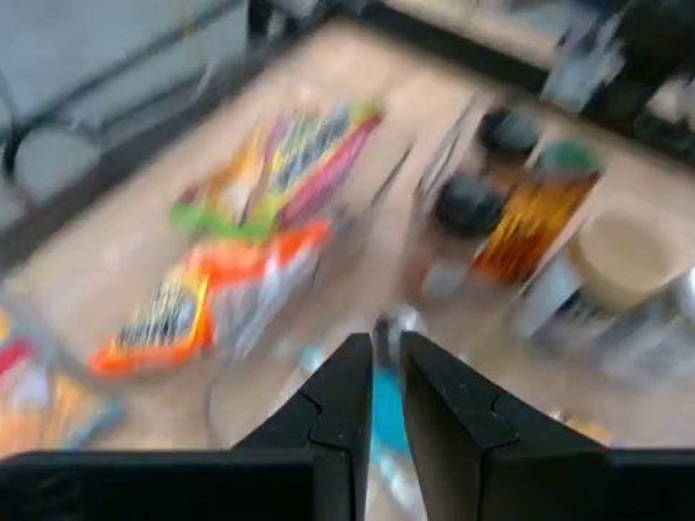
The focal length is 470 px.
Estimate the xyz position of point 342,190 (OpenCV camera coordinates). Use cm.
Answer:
(-0.5, -6.5, 43.3)

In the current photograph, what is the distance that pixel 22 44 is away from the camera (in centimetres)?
184.7

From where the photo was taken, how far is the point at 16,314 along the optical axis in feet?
0.994

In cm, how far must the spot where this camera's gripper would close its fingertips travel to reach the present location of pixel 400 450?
21.5

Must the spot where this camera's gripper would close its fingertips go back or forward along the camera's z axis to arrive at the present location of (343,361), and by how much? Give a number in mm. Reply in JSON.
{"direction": "back", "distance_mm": 22}

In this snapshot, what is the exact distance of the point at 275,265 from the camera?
0.255m

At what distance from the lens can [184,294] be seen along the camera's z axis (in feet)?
0.784

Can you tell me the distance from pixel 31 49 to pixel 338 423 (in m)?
2.337

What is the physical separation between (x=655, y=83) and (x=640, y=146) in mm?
67

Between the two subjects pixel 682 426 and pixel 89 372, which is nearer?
pixel 89 372

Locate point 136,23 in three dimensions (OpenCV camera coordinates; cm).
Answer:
(-92.8, -104.2, 203.9)

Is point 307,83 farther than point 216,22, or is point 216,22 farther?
point 216,22

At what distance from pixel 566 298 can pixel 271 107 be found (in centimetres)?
34.2

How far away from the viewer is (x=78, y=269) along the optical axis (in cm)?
34.5

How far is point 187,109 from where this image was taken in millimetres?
453

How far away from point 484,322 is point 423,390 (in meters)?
0.299

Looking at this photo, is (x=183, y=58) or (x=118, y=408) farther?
(x=183, y=58)

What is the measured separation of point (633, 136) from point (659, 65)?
0.076 metres

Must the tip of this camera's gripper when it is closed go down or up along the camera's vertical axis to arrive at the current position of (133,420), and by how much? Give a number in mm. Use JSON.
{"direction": "down", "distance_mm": 80}

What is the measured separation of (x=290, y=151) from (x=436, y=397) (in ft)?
0.792

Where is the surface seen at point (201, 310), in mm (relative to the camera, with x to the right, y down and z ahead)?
(-75, 26, 240)

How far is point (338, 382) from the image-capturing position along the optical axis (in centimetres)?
7.8

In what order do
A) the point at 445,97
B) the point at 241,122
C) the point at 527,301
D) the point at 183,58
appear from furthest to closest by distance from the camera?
the point at 183,58
the point at 445,97
the point at 241,122
the point at 527,301

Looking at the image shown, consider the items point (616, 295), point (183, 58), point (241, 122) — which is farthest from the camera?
point (183, 58)

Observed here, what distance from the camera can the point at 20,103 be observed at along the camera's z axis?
1662 mm

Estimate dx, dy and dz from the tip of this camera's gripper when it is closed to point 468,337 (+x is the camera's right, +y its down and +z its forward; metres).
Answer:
(0.084, 0.039, 0.249)

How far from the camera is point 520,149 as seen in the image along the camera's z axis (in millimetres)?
316
